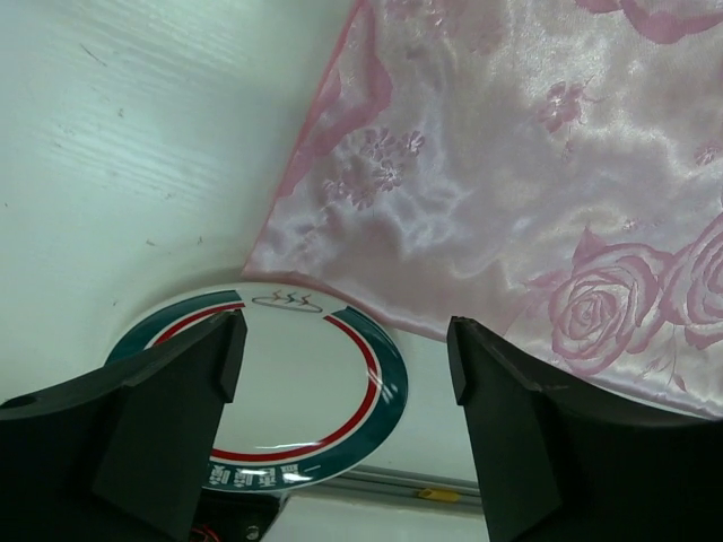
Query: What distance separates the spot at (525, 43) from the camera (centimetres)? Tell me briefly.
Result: Looking through the camera, the spot at (525, 43) is about 20.0 centimetres away.
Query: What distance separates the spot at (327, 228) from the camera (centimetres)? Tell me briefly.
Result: Looking through the camera, the spot at (327, 228) is about 24.0 centimetres away.
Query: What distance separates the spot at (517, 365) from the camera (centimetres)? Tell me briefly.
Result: Looking through the camera, the spot at (517, 365) is about 9.9 centimetres away.
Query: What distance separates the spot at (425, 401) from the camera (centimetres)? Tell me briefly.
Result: Looking through the camera, the spot at (425, 401) is about 34.1 centimetres away.
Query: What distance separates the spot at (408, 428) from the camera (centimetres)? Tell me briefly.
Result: Looking through the camera, the spot at (408, 428) is about 35.9 centimetres away.
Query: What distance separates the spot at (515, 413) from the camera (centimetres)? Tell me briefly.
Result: Looking through the camera, the spot at (515, 413) is about 9.2 centimetres away.
